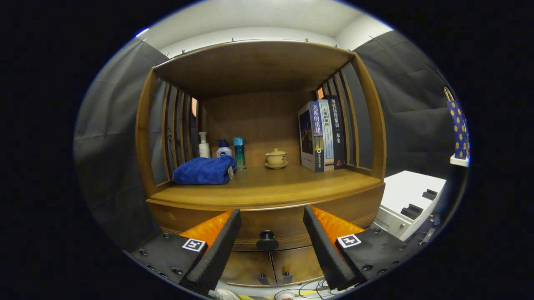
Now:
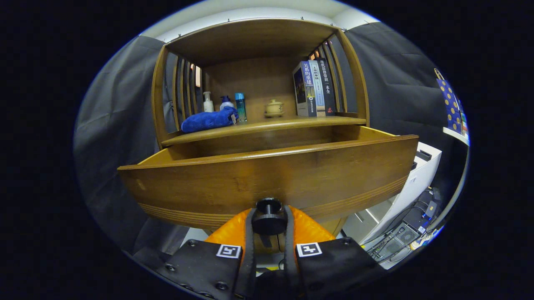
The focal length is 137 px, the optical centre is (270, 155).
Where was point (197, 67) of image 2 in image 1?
[193, 99]
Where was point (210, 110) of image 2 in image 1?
[206, 154]
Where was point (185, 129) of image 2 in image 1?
[177, 180]
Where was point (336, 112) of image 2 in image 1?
[346, 165]
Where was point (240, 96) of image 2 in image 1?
[239, 141]
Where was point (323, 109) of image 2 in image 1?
[331, 162]
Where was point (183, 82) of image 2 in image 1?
[175, 118]
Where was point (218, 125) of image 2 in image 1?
[213, 183]
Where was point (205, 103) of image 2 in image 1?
[201, 146]
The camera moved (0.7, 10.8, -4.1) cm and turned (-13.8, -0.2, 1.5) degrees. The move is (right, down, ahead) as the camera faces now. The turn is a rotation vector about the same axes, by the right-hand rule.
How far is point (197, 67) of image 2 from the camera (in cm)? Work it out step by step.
Same point in image 1: (193, 99)
Lens distortion: too large to triangulate
Depth ~ 46.2 cm
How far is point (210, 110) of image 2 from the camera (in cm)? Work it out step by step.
Same point in image 1: (206, 154)
Lens distortion: too large to triangulate
Depth ~ 53.7 cm
